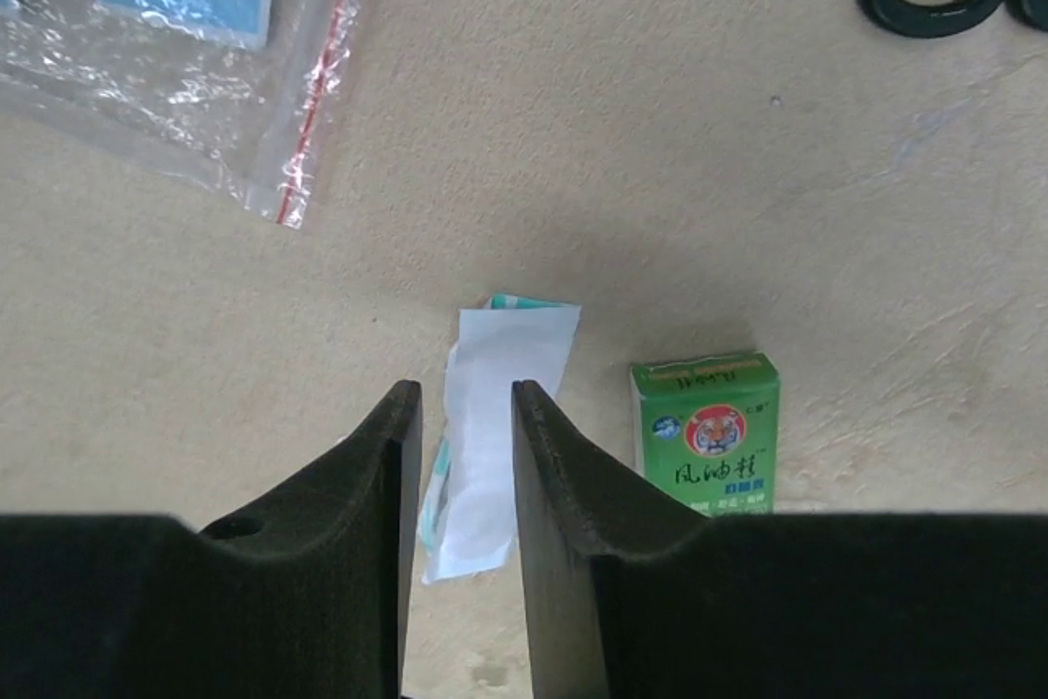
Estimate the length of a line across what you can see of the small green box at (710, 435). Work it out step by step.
True size ≈ 3.5 cm
Edge pixels: (634, 439), (776, 432)
Apparent size = √((776 − 634)² + (439 − 432)²) = 142 px
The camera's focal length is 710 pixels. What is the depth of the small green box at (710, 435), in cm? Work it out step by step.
Distance from the camera = focal length × true size / apparent size = 710 × 3.5 / 142 = 17.5 cm
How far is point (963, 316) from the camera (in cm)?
18.1
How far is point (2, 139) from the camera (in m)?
0.157
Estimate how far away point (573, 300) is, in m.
0.177
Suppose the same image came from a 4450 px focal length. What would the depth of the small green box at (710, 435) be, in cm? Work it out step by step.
Distance from the camera = focal length × true size / apparent size = 4450 × 3.5 / 142 = 109.7 cm
